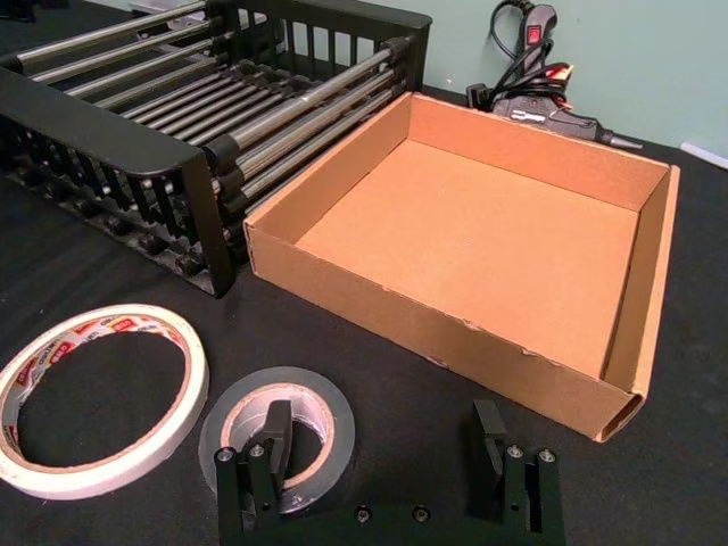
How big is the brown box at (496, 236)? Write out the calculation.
True span ~ 20.3 cm
Opposite edges: (325, 154), (659, 315)
Apparent span = sqrt((659 - 325)**2 + (315 - 154)**2) = 371 px
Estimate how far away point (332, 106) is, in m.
0.285
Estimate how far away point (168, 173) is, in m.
0.185
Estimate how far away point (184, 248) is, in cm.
25.2
